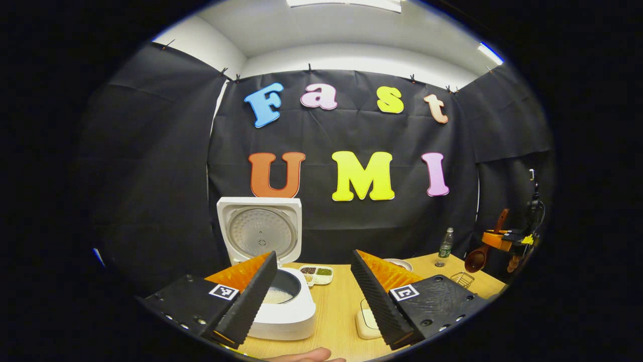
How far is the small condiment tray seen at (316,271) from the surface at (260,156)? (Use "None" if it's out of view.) 0.734 m
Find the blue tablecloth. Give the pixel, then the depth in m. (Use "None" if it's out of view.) None
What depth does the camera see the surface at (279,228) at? 0.405 m
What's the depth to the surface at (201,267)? 0.593 m
